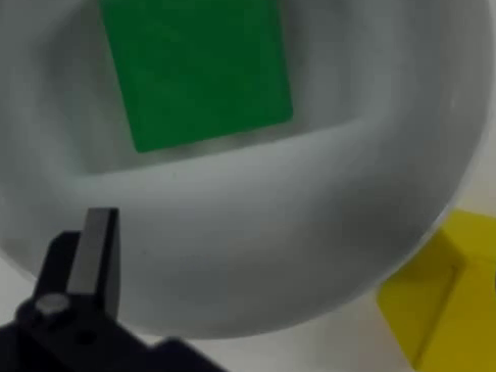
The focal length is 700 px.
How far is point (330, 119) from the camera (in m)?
0.27
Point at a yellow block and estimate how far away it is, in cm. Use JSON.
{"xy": [461, 339], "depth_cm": 25.4}
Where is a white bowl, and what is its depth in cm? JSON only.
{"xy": [276, 214], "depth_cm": 27.6}
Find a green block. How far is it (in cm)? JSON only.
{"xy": [190, 7], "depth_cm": 20.5}
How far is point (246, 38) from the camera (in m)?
0.21
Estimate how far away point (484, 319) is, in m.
0.25
